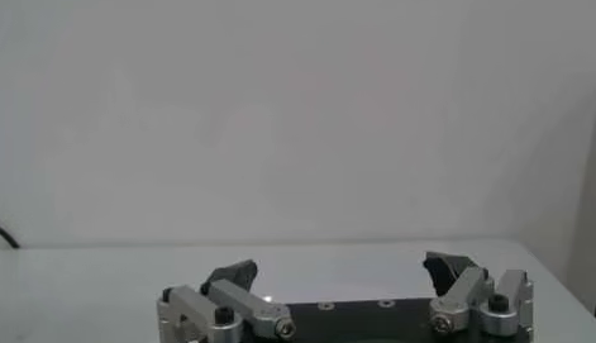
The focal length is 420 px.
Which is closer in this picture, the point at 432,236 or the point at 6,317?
the point at 6,317

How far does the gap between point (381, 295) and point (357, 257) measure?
3.98 inches

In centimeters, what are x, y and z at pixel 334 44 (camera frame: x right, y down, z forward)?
(4.7, -15.8, 51.9)

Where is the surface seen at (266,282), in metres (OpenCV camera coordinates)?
(-0.036, 0.129, 0.489)

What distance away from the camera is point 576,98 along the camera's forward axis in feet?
1.652

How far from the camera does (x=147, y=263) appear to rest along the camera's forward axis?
0.566 m

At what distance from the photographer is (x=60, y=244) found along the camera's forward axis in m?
0.641

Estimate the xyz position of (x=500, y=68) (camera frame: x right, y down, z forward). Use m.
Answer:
(0.253, -0.128, 0.505)

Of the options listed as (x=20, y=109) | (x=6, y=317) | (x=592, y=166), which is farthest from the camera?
(x=20, y=109)

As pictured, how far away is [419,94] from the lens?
525mm

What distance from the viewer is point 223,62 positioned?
540mm

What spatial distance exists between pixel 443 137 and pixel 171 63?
367mm

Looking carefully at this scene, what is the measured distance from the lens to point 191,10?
0.527 metres

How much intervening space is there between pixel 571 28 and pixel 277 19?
35.8 centimetres

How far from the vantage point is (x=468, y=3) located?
1.602ft

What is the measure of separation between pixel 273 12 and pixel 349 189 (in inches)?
9.82

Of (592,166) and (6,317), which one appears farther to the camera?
(592,166)

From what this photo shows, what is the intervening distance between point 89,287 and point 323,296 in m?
0.283

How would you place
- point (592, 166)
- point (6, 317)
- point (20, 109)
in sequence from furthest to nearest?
point (20, 109)
point (592, 166)
point (6, 317)

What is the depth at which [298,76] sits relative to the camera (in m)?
0.536

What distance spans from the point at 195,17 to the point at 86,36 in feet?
0.484

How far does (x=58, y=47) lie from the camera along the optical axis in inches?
21.96

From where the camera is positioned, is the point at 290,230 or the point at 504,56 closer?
the point at 504,56
